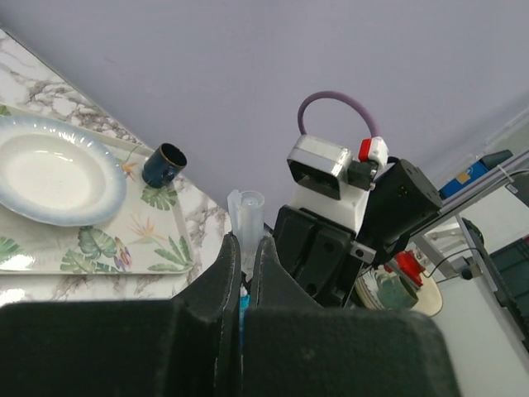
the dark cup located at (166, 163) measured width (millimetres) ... 59
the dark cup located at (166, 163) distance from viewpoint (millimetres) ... 626
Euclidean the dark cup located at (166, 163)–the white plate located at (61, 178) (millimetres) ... 180
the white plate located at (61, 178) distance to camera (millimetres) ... 510
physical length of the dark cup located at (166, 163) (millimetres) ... 97
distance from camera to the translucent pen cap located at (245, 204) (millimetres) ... 128
